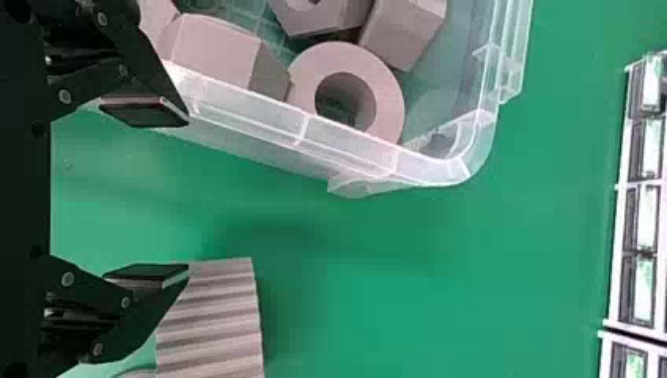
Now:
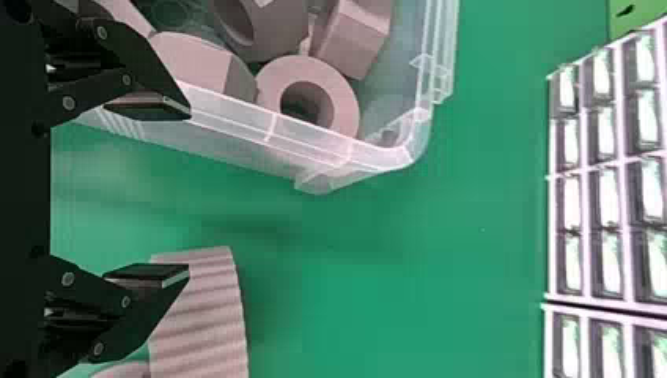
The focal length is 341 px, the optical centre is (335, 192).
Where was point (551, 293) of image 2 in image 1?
[611, 320]
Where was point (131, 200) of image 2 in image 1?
[153, 196]
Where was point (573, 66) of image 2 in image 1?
[661, 56]
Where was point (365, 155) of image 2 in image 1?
[412, 166]
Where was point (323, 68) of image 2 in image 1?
[366, 58]
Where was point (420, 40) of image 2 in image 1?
[486, 26]
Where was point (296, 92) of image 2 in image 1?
[334, 84]
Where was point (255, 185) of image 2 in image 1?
[285, 184]
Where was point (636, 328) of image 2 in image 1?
out of view
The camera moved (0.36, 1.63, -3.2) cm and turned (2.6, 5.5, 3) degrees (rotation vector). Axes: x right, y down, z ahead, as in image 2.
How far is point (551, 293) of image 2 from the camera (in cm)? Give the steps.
In image 1: (611, 320)
Lens distortion: small
With the camera's turn undone = (611, 320) rotated by (-2.6, -5.5, -3) degrees = (571, 315)
Shift in y = 315 - 293 = 22 px
Pixels from centre = 315 - 192 = 123 px
Depth = (focal length · move down - pixels from centre · move ahead) / shift = (341 · 1.63 - 123 · (-3.2)) / 22 = (555.83 - (-393.6)) / 22 = 949.43 / 22 = 43.2 cm
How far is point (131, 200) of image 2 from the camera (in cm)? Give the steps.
In image 1: (153, 196)
Lens distortion: small
With the camera's turn undone = (153, 196) rotated by (-2.6, -5.5, -3) degrees = (109, 223)
Shift in y = 223 - 200 = 23 px
Pixels from centre = 223 - 192 = 31 px
Depth = (focal length · move down - pixels from centre · move ahead) / shift = (341 · 1.63 - 31 · (-3.2)) / 23 = (555.83 - (-99.2)) / 23 = 655.03 / 23 = 28.5 cm
